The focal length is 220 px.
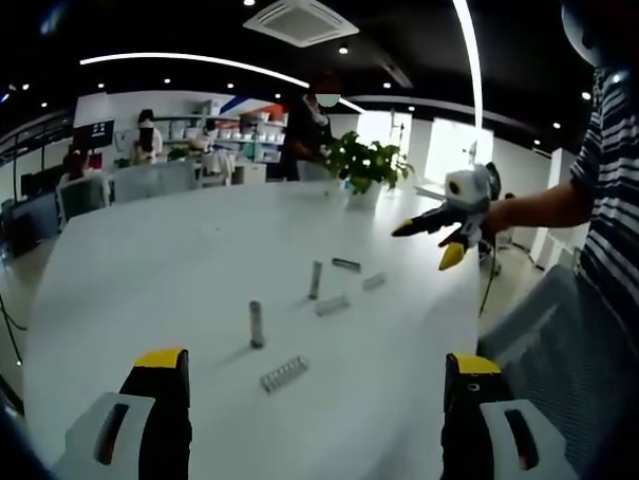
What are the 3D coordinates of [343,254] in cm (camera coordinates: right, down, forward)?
(5.1, 3.0, 47.4)

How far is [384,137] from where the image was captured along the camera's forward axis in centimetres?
507.5

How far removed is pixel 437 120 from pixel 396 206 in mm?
4658

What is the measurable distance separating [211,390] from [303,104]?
1.677m

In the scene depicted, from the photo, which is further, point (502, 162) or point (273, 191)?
point (502, 162)

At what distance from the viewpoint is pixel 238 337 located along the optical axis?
0.742ft

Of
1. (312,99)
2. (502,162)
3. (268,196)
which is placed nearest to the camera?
(268,196)

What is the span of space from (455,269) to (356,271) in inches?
10.60

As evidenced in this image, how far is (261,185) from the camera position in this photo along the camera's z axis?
1.209 meters

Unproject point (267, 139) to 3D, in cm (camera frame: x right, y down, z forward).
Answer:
(-118.6, -231.8, 468.1)

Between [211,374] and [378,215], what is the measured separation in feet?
2.613

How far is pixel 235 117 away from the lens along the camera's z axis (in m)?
4.335

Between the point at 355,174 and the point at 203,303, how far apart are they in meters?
0.803

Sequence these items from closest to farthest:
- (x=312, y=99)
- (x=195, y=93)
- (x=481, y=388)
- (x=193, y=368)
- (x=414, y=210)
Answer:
(x=481, y=388)
(x=193, y=368)
(x=414, y=210)
(x=312, y=99)
(x=195, y=93)

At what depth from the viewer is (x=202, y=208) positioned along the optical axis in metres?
0.694

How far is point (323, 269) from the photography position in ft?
1.329

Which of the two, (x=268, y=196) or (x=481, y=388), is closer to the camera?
(x=481, y=388)

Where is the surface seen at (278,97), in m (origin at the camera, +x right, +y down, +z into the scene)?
(-1.042, -3.581, 4.756)

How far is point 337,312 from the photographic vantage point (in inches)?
11.61

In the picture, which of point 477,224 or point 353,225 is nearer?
point 477,224

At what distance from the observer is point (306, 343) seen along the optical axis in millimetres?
236

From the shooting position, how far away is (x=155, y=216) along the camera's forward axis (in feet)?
1.906

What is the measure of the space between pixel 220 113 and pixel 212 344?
571.8 centimetres
